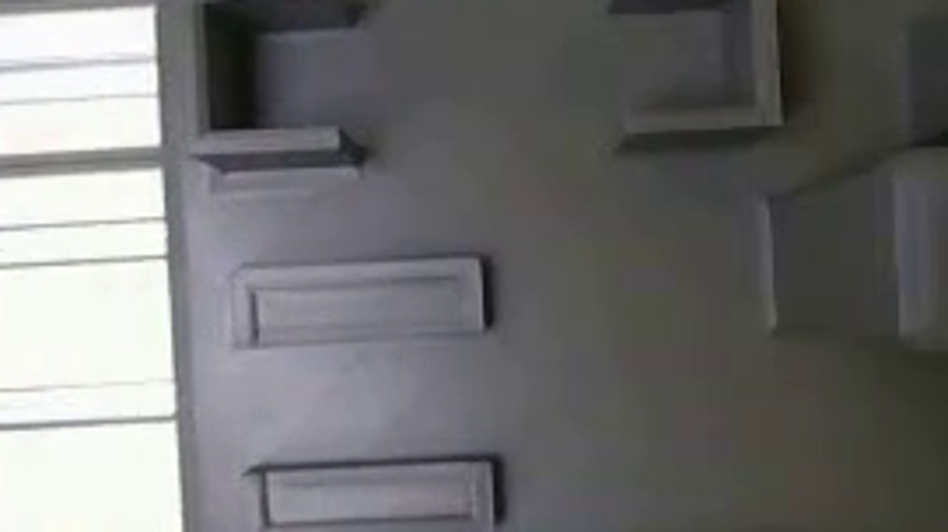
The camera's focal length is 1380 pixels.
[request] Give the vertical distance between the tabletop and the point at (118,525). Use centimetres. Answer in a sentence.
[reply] The point at (118,525) is 0.0 centimeters above the tabletop.
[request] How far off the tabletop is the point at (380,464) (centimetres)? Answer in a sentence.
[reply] Relative to the tabletop, the height of the point at (380,464) is 1.6 centimeters.
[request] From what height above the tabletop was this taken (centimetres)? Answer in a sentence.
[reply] The lens's height over the tabletop is 33.6 centimeters.
